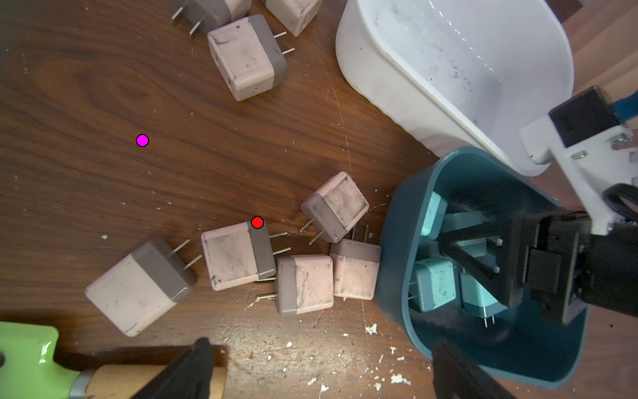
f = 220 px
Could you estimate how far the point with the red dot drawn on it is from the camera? Looks like 164 mm.
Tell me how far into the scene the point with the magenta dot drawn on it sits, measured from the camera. That's 162 mm.
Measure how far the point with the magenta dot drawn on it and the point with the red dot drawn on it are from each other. Roughly 100 mm in a straight line.
